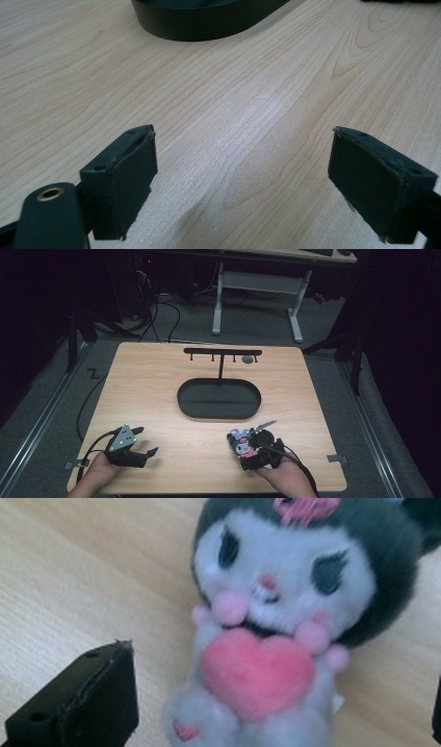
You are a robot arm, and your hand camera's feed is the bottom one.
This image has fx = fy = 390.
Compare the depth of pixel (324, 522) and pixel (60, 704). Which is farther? pixel (324, 522)
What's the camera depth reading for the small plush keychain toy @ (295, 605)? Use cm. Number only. 11.1
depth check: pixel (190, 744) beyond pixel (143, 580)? no
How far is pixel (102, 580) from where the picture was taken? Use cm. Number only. 16.8
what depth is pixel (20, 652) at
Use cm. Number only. 16.8
